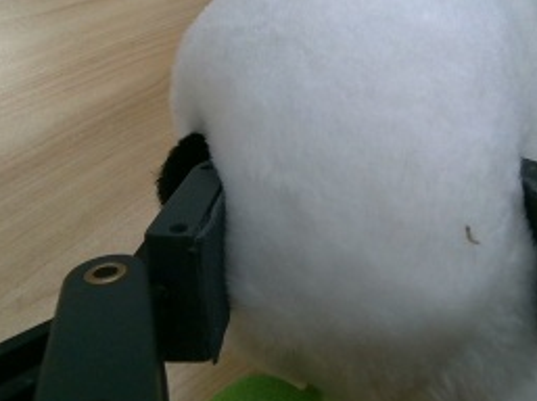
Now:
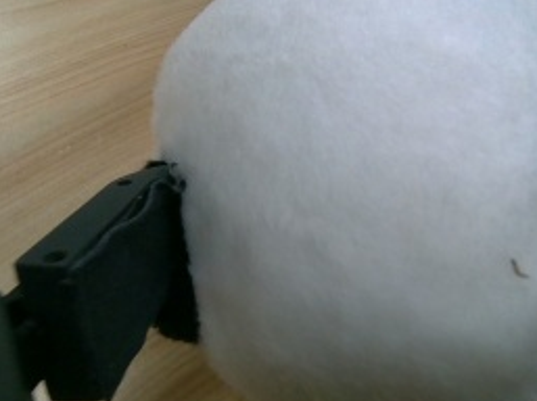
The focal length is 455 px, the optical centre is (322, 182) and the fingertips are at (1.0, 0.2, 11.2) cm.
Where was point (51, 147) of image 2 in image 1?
[65, 134]
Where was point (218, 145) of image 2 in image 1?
[214, 107]
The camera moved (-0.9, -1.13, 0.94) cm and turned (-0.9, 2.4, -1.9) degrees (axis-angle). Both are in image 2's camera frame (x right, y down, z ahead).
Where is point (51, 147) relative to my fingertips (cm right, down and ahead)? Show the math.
Same point in image 1: (65, 134)
Lens distortion: small
With the camera's turn undone = (65, 134) rotated by (0.9, -2.4, 1.9) degrees = (41, 116)
Shift in y = 116 - 147 = -31 px
Pixels from centre = 116 - 182 = -66 px
Depth = (focal length * move down - pixels from centre * move ahead) / shift = (455 * (-1.13) - (-66) * 0.94) / (-31) = (-514.15 - (-62.04)) / (-31) = -452.11 / (-31) = 14.6 cm
Right of the camera = (x - centre x) * depth / focal length = (51 - 322) * 14.6 / 455 = -8.7 cm
Down from the camera = (y - centre y) * depth / focal length = (147 - 182) * 14.6 / 455 = -1.1 cm
From the fingertips = (right, down, depth) - fingertips = (-8.7, -1.1, 14.6) - (1.0, 0.2, 11.2) = (-9.7, -1.3, 3.4) cm
Is that point where the fingertips would close? no
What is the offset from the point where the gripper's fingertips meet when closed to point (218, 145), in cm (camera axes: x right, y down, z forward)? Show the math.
Same point in image 1: (214, 107)
Lens distortion: small
With the camera's turn undone = (214, 107) rotated by (0.9, -2.4, 1.9) degrees = (196, 95)
Shift in y = 95 - 145 = -50 px
Pixels from centre = 95 - 182 = -87 px
Depth = (focal length * move down - pixels from centre * move ahead) / shift = (455 * (-1.13) - (-87) * 0.94) / (-50) = (-514.15 - (-81.78)) / (-50) = -432.37 / (-50) = 8.6 cm
Right of the camera = (x - centre x) * depth / focal length = (218 - 322) * 8.6 / 455 = -2.0 cm
Down from the camera = (y - centre y) * depth / focal length = (145 - 182) * 8.6 / 455 = -0.7 cm
From the fingertips = (right, down, depth) - fingertips = (-2.0, -0.7, 8.6) - (1.0, 0.2, 11.2) = (-3.0, -0.9, -2.6) cm
Is that point where the fingertips would close? maybe
